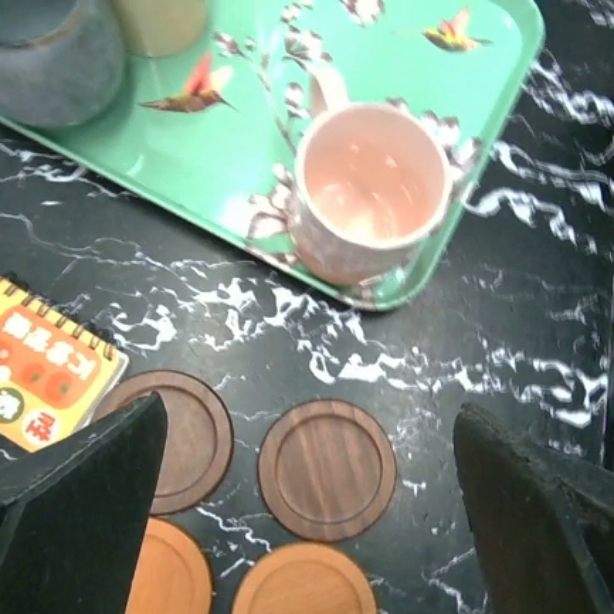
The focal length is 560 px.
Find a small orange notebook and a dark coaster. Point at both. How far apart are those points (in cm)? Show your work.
Small orange notebook: pixel (9, 360), depth ≈ 34.0 cm
Dark coaster: pixel (328, 460), depth ≈ 35.8 cm
Gap across the image ≈ 20.7 cm
Depth gap = 35.8 − 34.0 = 1.8 cm
Straight-line distance = √(gap across the image² + depth gap²) = √(20.7² + 1.8²) = 20.8 cm
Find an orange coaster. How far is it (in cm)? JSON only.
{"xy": [168, 610], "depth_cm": 32.7}
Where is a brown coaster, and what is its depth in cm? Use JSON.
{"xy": [305, 606], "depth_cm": 33.7}
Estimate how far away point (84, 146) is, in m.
0.38
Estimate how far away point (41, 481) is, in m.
0.09
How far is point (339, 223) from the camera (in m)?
0.39
